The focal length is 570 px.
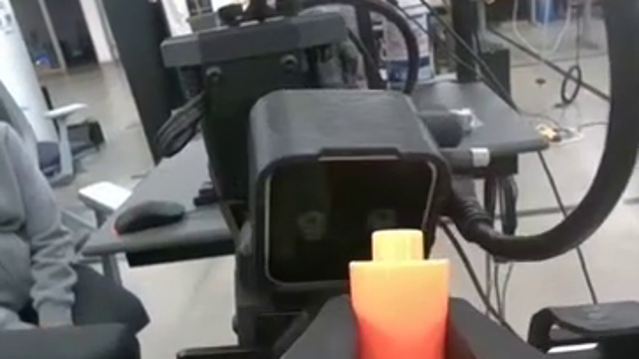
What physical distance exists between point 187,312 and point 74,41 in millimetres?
3213

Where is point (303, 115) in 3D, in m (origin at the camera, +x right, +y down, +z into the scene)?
(-0.004, -0.017, 0.155)

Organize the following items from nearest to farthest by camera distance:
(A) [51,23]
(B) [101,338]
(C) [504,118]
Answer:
(B) [101,338] → (C) [504,118] → (A) [51,23]

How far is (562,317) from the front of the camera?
0.532 ft

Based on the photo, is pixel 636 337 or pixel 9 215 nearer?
pixel 636 337

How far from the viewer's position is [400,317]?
0.09 m

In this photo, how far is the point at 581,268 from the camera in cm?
232.2

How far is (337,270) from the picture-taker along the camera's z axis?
158 millimetres

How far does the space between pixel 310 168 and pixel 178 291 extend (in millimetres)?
2629

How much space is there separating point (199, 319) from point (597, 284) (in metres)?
1.63

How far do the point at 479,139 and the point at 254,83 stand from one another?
0.90 metres

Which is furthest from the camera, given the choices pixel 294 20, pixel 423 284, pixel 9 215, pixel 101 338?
pixel 9 215

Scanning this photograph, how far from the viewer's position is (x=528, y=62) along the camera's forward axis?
13.866 ft

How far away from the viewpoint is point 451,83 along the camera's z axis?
4.808 feet

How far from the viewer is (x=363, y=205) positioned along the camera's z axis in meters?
0.15

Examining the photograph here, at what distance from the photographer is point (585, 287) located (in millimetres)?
2194

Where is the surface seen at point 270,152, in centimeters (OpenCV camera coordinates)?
(-1.2, -0.7, 14.5)

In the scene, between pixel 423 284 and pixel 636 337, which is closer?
pixel 423 284

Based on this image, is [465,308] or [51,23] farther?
[51,23]

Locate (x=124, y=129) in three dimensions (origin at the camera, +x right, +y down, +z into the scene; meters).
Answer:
(-1.433, -0.363, 4.298)

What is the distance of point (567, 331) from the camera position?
161 millimetres

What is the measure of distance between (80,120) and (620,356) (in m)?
4.43

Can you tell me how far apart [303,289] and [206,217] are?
2.836 feet
